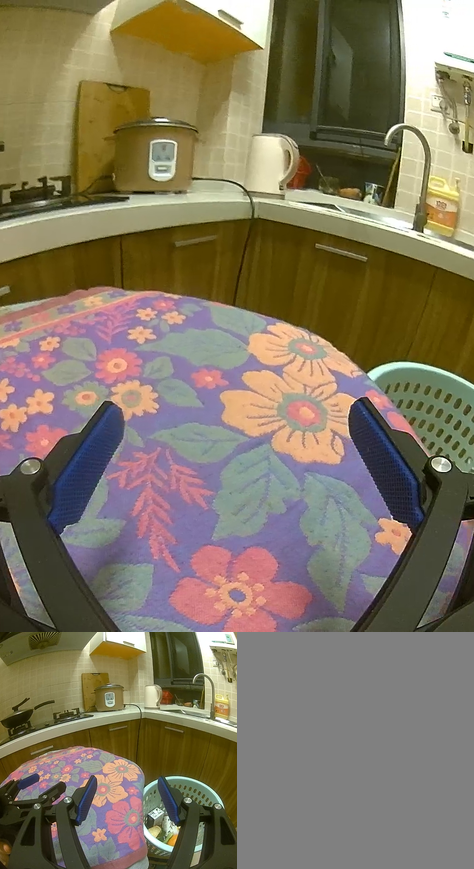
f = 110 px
**Is the point at <111, 776> farther from the camera than the point at <37, 755>, or is it the other way around? Tell me briefly.**
The point at <37, 755>, it's more distant.

**Tell which is farther away: the pale green perforated basket located at <198, 787> or the point at <121, 752>. Tell me briefly.**
The point at <121, 752>.

**distance camera the floral-clothed table located at <110, 778>
Tell me briefly.**
The floral-clothed table located at <110, 778> sits about 0.304 metres away.

**How much farther from the camera is the point at <112, 727> than the point at <97, 839>? Tell me briefly.**
0.578 metres behind.

**For the point at <166, 665> and the point at <191, 684>, whose distance to the camera is larger? Tell me briefly.**
The point at <166, 665> is deeper.

